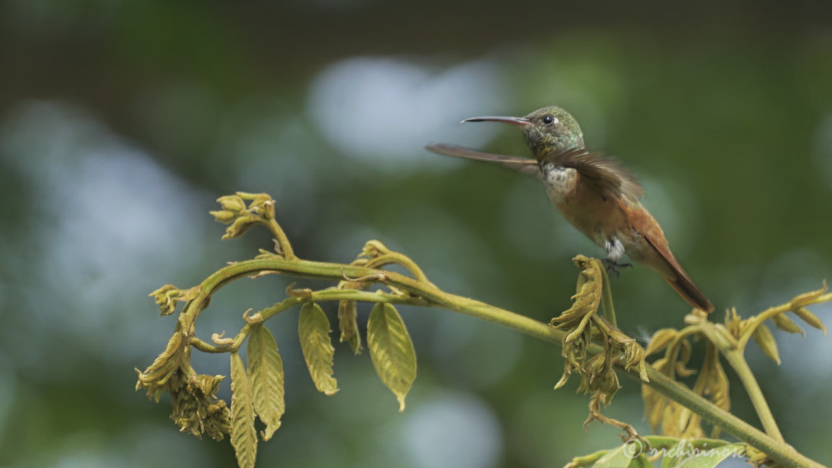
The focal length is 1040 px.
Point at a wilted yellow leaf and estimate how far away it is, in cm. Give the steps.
Pixel: (391, 351)
Edge pixels: (379, 303), (403, 409)
Size in the image = √((403 - 379)² + (409 - 303)²) = 109 px
Physical size ≈ 3.1 cm
Distance = focal length · physical size / size in the image = 1040 · 3.1 / 109 = 29.6 cm
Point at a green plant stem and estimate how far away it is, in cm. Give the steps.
Pixel: (753, 391)
Edge pixels: (731, 350), (781, 441)
Size in the image = √((781 - 731)² + (441 - 350)²) = 104 px
Physical size ≈ 3.2 cm
Distance = focal length · physical size / size in the image = 1040 · 3.2 / 104 = 32.0 cm
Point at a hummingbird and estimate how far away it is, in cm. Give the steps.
Pixel: (591, 195)
Edge pixels: (489, 116), (713, 308)
Size in the image = √((713 - 489)² + (308 - 116)²) = 295 px
Physical size ≈ 10.4 cm
Distance = focal length · physical size / size in the image = 1040 · 10.4 / 295 = 36.7 cm
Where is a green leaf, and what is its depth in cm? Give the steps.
Pixel: (265, 378)
Edge pixels: (260, 324), (270, 438)
Size in the image = √((270 - 260)² + (438 - 324)²) = 114 px
Physical size ≈ 3.1 cm
Distance = focal length · physical size / size in the image = 1040 · 3.1 / 114 = 28.3 cm
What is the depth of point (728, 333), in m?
0.335
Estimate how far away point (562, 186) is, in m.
0.358
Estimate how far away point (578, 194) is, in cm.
35.4
